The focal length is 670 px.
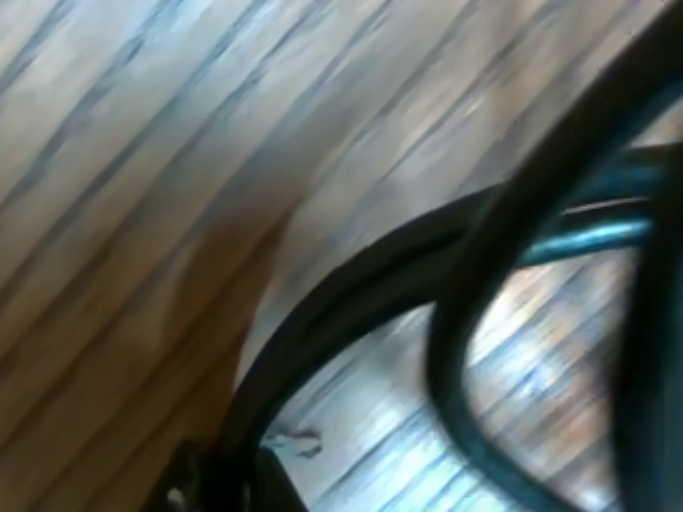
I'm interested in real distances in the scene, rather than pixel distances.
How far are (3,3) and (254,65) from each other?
3.5 cm

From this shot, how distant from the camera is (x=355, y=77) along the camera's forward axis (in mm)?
94

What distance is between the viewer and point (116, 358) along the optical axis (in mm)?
92

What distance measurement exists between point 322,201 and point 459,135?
22 mm

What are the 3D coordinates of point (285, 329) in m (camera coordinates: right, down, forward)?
(-0.008, 0.010, 0.094)

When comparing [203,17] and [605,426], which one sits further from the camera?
[605,426]

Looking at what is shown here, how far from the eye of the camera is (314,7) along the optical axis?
0.302 feet

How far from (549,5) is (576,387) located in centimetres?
5.6

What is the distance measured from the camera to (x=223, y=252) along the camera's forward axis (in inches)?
3.67

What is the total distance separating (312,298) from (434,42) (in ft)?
0.130

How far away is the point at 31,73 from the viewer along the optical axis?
0.277 feet

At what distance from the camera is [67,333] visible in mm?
90

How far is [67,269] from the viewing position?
89mm

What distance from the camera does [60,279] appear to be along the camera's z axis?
0.089m

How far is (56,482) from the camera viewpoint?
0.092 m

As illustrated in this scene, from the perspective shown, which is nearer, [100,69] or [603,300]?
[100,69]

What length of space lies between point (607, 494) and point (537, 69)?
0.215 ft

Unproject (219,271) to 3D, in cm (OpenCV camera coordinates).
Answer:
(-1.7, 0.2, 9.3)

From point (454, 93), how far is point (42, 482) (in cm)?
8.1

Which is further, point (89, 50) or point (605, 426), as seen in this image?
point (605, 426)

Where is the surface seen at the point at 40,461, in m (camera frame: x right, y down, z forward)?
(-0.043, 0.030, 0.091)
